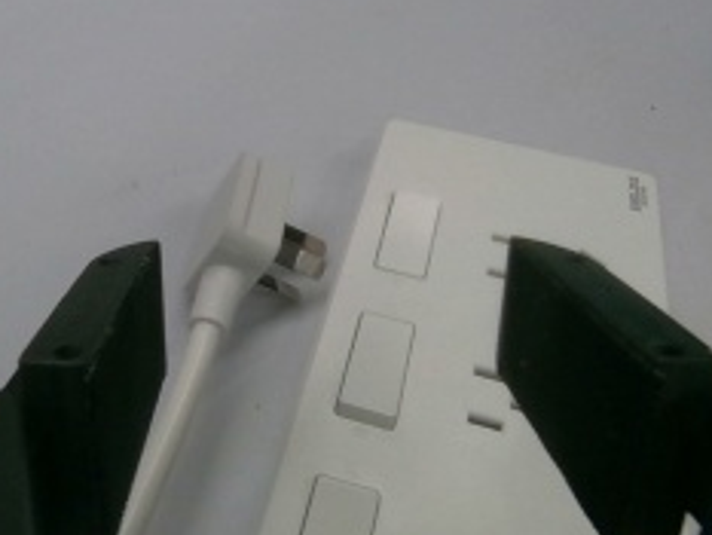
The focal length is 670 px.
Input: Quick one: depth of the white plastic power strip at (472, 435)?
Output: Estimated at 0.153 m.
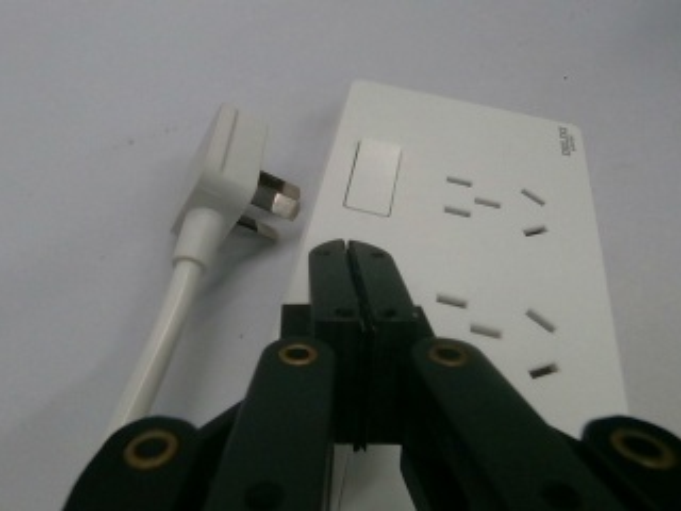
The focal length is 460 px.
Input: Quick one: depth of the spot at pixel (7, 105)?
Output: Estimated at 0.175 m.
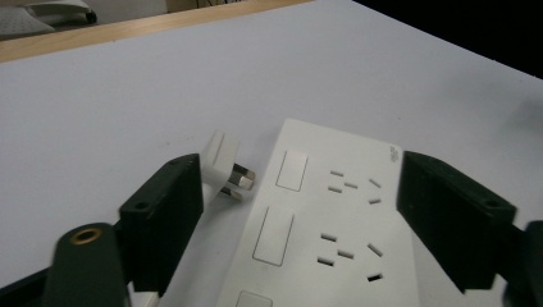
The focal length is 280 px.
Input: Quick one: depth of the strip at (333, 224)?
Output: Estimated at 0.143 m.
